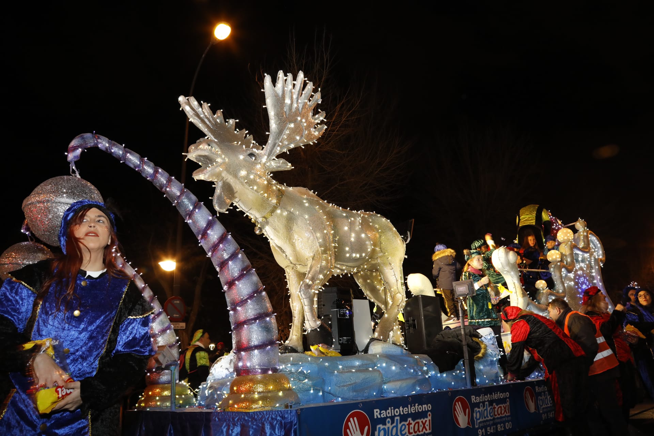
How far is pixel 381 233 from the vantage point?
17.7 feet

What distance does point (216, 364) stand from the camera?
4.39 meters

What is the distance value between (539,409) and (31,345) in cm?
579

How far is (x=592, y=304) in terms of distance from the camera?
20.3 ft

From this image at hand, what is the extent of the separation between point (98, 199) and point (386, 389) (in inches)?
112

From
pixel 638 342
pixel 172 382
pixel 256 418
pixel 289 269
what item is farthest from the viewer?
pixel 638 342

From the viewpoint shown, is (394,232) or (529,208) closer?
(394,232)

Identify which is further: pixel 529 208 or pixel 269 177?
pixel 529 208

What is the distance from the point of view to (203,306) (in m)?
17.6

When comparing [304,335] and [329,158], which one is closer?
[304,335]

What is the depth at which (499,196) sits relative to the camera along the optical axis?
1852 centimetres

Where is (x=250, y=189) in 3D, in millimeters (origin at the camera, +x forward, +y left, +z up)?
(4301, 682, 255)

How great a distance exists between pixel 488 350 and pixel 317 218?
3.07 m

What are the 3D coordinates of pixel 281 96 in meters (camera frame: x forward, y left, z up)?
(4.58, 0.43, 1.15)

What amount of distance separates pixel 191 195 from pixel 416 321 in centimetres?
367

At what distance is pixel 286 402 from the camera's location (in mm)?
3385

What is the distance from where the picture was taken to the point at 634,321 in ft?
26.3

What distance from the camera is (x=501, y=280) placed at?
7980mm

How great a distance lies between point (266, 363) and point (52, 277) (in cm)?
174

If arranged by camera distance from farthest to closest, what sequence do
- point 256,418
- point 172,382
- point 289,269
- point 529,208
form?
point 529,208 → point 289,269 → point 172,382 → point 256,418

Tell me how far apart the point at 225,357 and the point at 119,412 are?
2053mm

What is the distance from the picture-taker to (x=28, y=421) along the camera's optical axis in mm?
2111

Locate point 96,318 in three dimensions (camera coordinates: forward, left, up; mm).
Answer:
(2297, 1092, -479)
